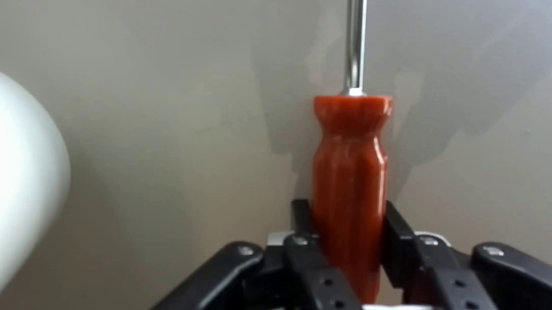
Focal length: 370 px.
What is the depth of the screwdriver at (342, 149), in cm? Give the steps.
Real span ≈ 2.5 cm
Opposite edges: (317, 149), (384, 150)
Apparent span = sqrt((384 - 317)^2 + (150 - 149)^2) = 67 px
Distance from the camera = focal length * real span / apparent span = 370 * 2.5 / 67 = 13.8 cm
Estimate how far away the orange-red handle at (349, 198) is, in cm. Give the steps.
Real span ≈ 2.8 cm
Opposite edges: (311, 198), (385, 199)
Apparent span = sqrt((385 - 311)^2 + (199 - 198)^2) = 74 px
Distance from the camera = focal length * real span / apparent span = 370 * 2.8 / 74 = 14.0 cm
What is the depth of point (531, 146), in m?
0.179
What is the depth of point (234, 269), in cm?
10.9
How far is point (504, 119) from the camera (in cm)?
17.3
